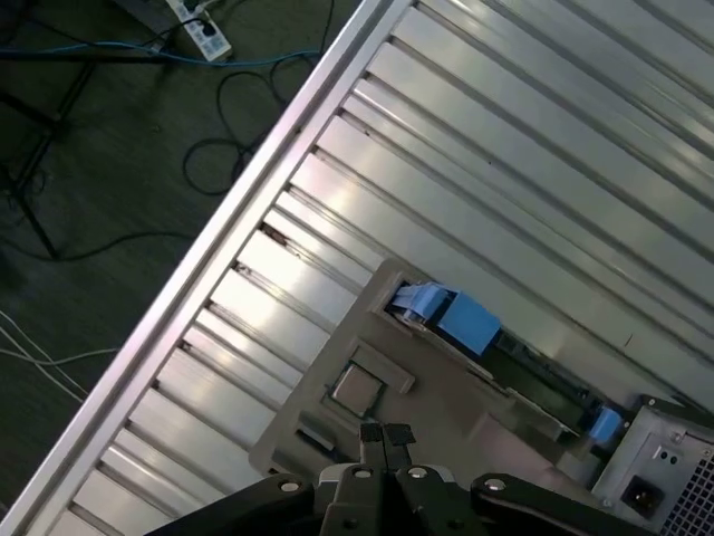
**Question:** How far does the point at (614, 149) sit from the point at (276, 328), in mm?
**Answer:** approx 337 millimeters

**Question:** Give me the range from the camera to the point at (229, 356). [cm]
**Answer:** About 37.3 centimeters from the camera.

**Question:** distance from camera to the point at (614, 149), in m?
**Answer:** Estimated at 0.390 meters.

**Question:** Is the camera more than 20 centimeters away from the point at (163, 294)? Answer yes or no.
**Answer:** yes

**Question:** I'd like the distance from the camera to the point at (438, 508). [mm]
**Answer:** It's about 96 millimeters away.

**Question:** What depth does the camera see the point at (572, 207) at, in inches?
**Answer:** Its depth is about 15.2 inches.

